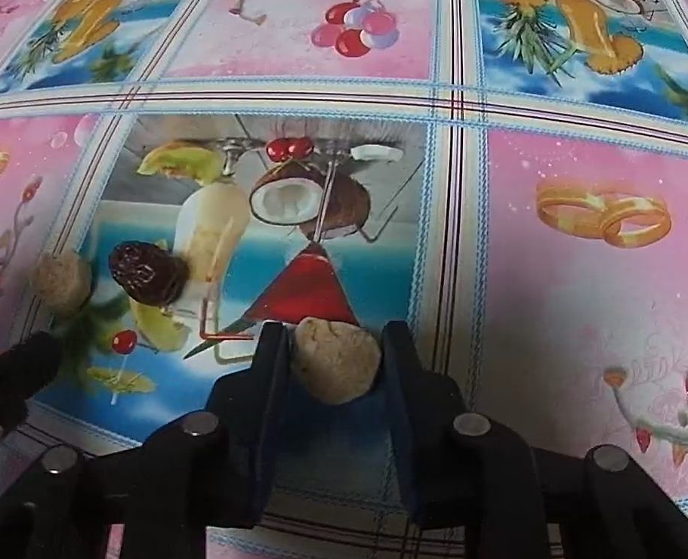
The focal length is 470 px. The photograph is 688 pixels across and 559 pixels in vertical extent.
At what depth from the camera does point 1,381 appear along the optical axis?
0.100 metres

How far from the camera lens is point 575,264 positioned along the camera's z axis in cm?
13.7

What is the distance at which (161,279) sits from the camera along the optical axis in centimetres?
13.6

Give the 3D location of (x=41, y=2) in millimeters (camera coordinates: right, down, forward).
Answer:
(-241, -210, 260)

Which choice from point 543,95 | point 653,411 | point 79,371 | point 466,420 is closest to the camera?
point 466,420

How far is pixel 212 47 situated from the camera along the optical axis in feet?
0.649

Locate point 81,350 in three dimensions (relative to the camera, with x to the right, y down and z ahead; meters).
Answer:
(-0.090, 0.027, 0.141)

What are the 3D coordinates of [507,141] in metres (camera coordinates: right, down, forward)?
(0.060, -0.049, 0.158)

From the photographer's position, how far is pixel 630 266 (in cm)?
13.5

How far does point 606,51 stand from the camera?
0.176m

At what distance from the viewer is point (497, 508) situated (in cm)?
6.2

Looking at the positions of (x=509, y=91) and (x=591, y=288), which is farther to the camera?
(x=509, y=91)

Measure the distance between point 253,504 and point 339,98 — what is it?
0.496 ft

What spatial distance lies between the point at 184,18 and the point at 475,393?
0.756 feet

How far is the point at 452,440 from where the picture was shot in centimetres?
7.9

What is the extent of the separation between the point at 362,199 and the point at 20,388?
124 millimetres

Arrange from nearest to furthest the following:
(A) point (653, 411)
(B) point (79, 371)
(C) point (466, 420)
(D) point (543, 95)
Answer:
(C) point (466, 420), (A) point (653, 411), (B) point (79, 371), (D) point (543, 95)

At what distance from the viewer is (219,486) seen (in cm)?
7.3

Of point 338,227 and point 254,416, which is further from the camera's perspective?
point 338,227

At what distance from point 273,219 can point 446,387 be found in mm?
85

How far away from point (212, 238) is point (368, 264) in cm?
5.4

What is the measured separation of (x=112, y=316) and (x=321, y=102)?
0.372ft

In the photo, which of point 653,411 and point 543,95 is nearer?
point 653,411
